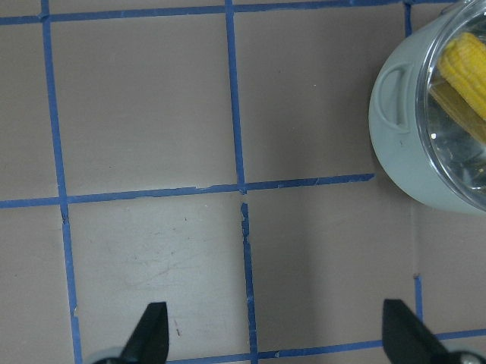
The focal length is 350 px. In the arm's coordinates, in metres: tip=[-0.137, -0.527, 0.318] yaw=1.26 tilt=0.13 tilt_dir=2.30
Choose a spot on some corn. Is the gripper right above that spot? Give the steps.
Corn: at (461, 64)
Spot straight below the gripper: (241, 224)
Error right in the picture ≈ 0.246 m
Error up in the picture ≈ 0.184 m
Picture right, in the arm's axes = (cos(yaw), sin(yaw)) = (cos(1.26), sin(1.26)) = (0.306, 0.952)
Picture up, in the arm's axes = (-sin(yaw), cos(yaw)) = (-0.952, 0.306)
Move = error right · picture right + error up · picture up = 0.246 · (0.306, 0.952) + 0.184 · (-0.952, 0.306) = (-0.100, 0.290) m
Target = tip + move = (-0.137, -0.527) + (-0.100, 0.290) = (-0.237, -0.237) m
Length of the move = √((-0.100)² + 0.290²) = 0.307 m
Lined up (within 0.02 m)? 0.307 ≥ 0.02, so no
